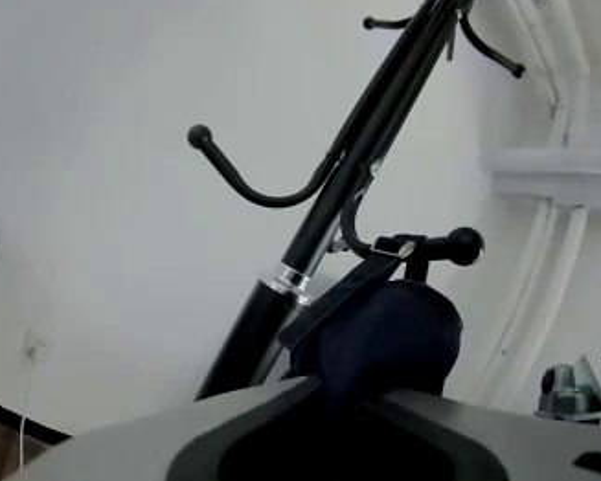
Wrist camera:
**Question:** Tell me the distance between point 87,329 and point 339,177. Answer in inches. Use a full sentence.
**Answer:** From point 87,329 to point 339,177 it is 34.2 inches.

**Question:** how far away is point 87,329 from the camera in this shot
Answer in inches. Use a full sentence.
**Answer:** Point 87,329 has a depth from the camera of 27.5 inches.

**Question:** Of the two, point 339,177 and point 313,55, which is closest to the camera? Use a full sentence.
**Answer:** Comparing how far point 339,177 and point 313,55 are from the camera, the nearer is point 339,177.

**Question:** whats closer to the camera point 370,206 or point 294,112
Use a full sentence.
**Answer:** Of point 370,206 and point 294,112, the shallower in depth is point 294,112.

